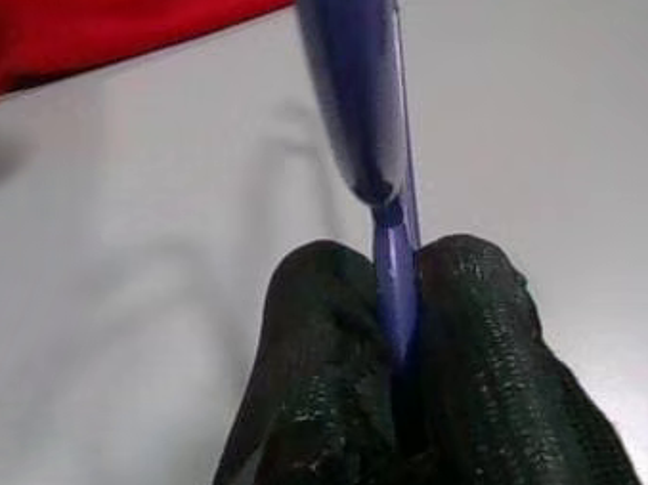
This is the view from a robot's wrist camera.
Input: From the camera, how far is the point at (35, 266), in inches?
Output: About 8.8in.
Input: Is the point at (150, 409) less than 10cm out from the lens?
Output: No.
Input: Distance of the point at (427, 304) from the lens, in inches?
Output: About 3.2in.
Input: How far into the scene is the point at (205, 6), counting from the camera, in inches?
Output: About 14.5in.
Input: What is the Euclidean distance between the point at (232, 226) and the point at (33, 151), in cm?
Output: About 7.3cm.
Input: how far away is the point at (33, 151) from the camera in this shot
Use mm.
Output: About 262mm.
